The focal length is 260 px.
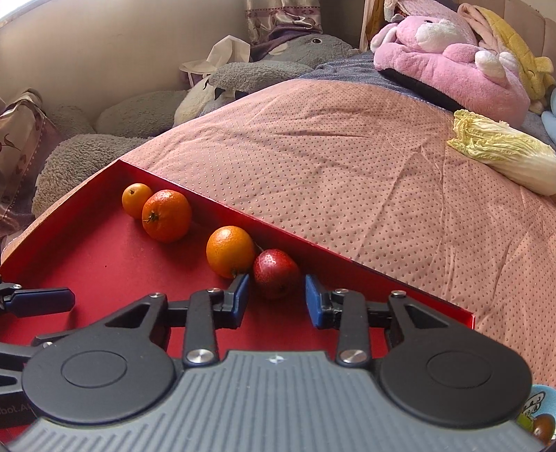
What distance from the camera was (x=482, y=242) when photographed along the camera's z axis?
19.9 centimetres

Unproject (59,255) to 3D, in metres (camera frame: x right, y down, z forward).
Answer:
(-0.202, 0.035, 0.176)

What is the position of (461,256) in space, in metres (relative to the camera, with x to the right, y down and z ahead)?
(0.167, 0.035, 0.190)

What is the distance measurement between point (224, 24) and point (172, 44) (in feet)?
1.086

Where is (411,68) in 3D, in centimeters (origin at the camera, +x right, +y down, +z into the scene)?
(25.9, -29.0, 39.4)

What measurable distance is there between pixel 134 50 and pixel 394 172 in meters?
1.142

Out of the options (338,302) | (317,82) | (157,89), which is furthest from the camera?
(157,89)

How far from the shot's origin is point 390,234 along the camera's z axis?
20.7 cm

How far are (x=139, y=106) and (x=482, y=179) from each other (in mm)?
1041

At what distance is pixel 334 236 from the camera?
209 millimetres

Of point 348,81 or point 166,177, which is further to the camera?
point 348,81

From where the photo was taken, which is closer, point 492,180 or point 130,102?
point 492,180

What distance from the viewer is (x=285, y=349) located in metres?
0.149

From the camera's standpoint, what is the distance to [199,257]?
0.189 metres

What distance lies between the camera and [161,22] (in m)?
0.830

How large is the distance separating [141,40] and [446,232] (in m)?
1.240

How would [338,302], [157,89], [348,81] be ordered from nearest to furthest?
[338,302] → [348,81] → [157,89]

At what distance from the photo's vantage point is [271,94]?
0.401 m

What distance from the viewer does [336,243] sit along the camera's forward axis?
0.205 metres

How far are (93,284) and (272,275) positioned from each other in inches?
5.74

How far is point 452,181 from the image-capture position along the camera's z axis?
25.3cm

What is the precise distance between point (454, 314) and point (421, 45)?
1.745 feet

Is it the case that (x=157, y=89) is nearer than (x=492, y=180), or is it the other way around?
(x=492, y=180)
